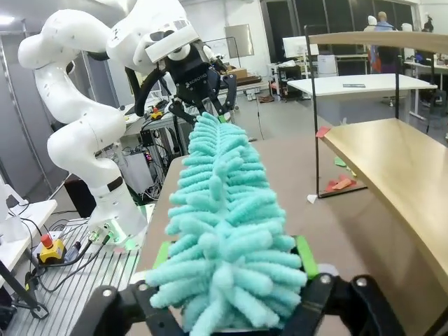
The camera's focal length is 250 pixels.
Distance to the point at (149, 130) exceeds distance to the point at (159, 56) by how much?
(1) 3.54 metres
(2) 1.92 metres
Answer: 2
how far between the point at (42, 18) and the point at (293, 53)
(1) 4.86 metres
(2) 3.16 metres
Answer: 1
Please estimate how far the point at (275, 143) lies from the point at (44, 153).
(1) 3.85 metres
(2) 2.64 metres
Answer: 1
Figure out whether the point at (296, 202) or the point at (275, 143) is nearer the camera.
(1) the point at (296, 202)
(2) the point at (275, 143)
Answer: 1
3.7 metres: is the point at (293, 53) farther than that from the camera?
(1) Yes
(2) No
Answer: 1
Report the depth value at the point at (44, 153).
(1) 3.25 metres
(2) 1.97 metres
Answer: 1
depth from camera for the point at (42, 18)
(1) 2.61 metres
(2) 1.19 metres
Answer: 1
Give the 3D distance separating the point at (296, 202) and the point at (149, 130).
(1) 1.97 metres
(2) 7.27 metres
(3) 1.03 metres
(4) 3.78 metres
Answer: 1
